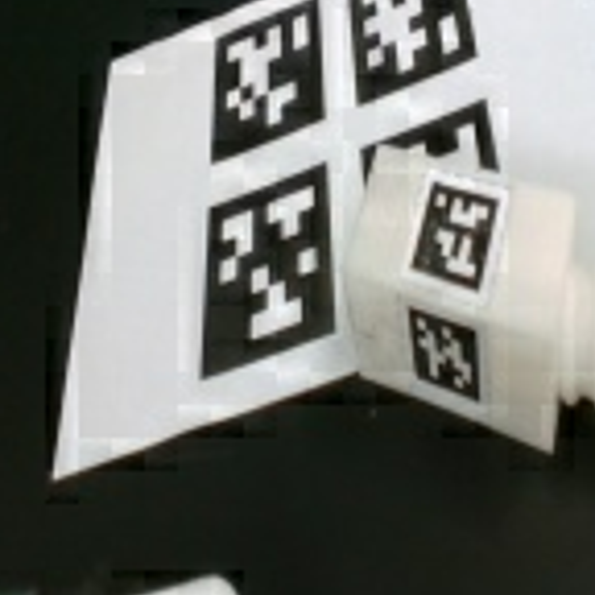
Say how far the surface at (126, 35) is from the surface at (361, 43). Give it in mm. Reply in plain English. About 121 millimeters.
In this picture, how far from the camera is the surface at (30, 386)? Give it in mm. Reply in plain English. Roughly 250 millimeters.
Could you estimate how far the surface at (361, 43) is from the camera? Give it in mm. Reply in plain English. Looks like 270 millimeters.
The surface at (287, 357) and the surface at (101, 270): which is further from the camera? Reply in plain English. The farther one is the surface at (101, 270).
